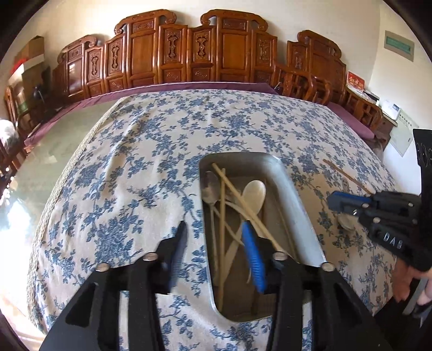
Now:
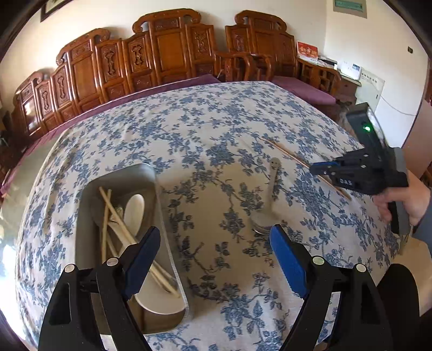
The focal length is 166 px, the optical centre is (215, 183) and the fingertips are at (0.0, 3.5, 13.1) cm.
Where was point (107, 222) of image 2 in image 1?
[224, 200]
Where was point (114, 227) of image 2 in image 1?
[235, 207]
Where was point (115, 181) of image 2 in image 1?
[231, 162]
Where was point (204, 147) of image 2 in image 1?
[295, 154]
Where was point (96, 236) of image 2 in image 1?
[205, 214]
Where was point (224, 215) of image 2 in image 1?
[319, 213]
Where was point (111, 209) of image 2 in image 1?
[231, 189]
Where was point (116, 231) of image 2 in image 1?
[241, 212]
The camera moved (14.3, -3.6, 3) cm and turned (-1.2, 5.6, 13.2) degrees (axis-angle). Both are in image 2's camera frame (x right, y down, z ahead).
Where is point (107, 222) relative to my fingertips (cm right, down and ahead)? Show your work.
In image 1: (224, 200)
Lens distortion: too large to triangulate
Estimated depth ≈ 18.9 cm
Right of the camera ≈ -14.8 cm
Down from the camera ≈ 5.3 cm
From the fingertips = (right, down, depth) - fingertips = (-14.8, 5.3, 18.9) - (0.0, 3.5, 13.1) = (-14.8, 1.8, 5.8) cm
Between the fingers? no
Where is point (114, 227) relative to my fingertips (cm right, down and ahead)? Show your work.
In image 1: (235, 207)
Lens distortion: too large to triangulate
Estimated depth ≈ 18.5 cm
Right of the camera ≈ -13.4 cm
Down from the camera ≈ 5.7 cm
From the fingertips = (right, down, depth) - fingertips = (-13.4, 5.7, 18.5) - (0.0, 3.5, 13.1) = (-13.4, 2.2, 5.4) cm
Between the fingers? no
